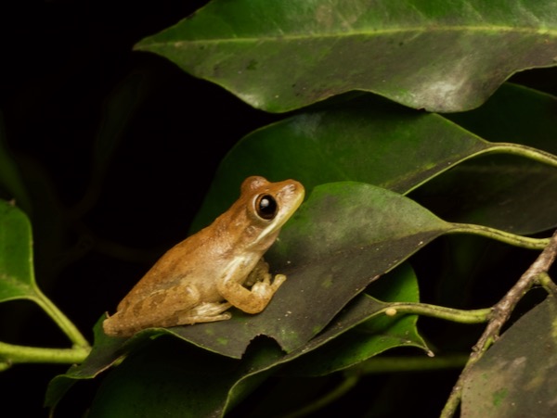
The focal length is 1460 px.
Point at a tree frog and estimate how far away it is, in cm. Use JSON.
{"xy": [214, 265], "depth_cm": 28.0}
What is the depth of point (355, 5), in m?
0.286
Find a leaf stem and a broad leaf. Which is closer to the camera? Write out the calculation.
Leaf stem: pixel (411, 363), depth ≈ 28.2 cm
Broad leaf: pixel (366, 331), depth ≈ 25.2 cm
Comparison: 25.2 < 28.2
Closer to the camera: broad leaf
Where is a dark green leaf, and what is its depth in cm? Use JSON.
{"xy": [343, 152], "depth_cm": 28.2}
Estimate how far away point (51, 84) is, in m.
0.357
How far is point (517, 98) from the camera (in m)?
0.284
